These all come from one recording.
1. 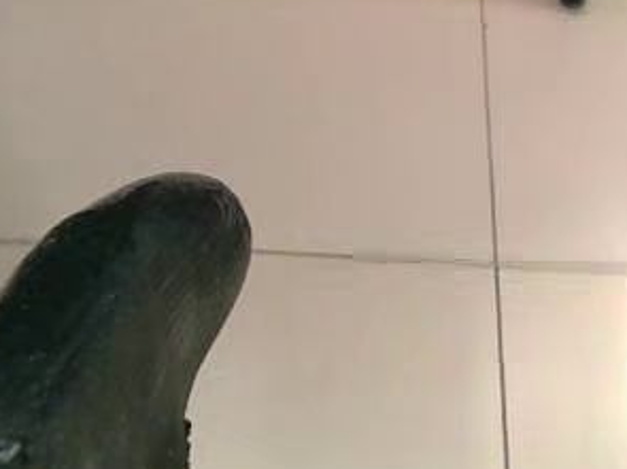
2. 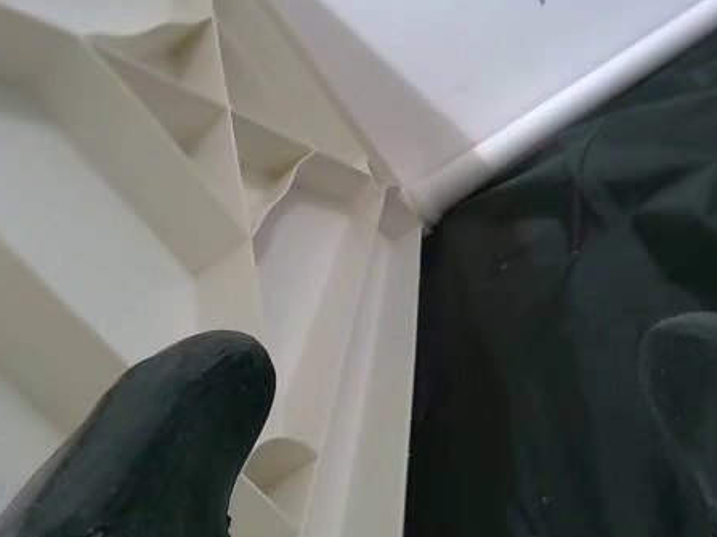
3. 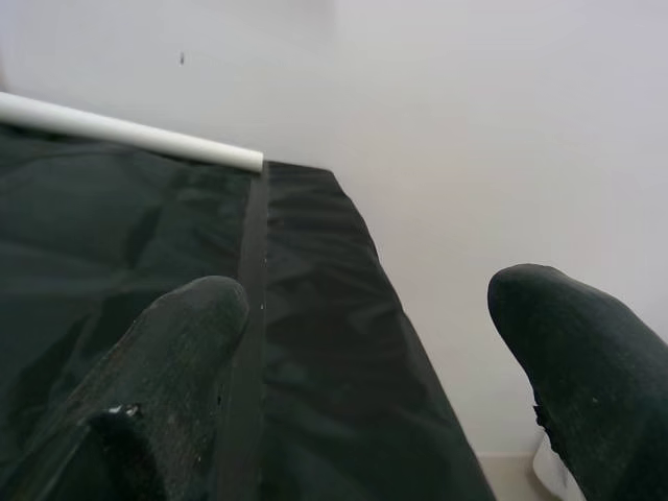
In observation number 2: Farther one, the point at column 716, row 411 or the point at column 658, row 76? The point at column 658, row 76
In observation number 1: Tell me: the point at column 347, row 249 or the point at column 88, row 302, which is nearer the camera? The point at column 88, row 302
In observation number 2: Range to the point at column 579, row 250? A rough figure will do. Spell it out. Four hundred nineteen millimetres
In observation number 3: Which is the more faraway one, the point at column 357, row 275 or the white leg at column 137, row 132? The white leg at column 137, row 132
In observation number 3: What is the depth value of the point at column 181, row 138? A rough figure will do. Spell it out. Four hundred sixty-three millimetres
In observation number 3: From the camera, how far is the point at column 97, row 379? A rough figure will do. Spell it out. Sixty-two millimetres
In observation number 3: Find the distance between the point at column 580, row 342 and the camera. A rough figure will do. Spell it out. Seventy-one millimetres
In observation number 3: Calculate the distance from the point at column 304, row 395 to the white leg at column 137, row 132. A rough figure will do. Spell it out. Three hundred forty-nine millimetres
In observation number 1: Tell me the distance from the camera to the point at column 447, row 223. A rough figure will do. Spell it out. Eight hundred forty-one millimetres
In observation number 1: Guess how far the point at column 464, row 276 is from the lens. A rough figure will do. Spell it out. Eight hundred fifteen millimetres
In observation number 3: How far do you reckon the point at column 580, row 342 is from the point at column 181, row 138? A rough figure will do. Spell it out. Four hundred sixty-five millimetres
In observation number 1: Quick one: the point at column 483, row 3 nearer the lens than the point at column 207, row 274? No
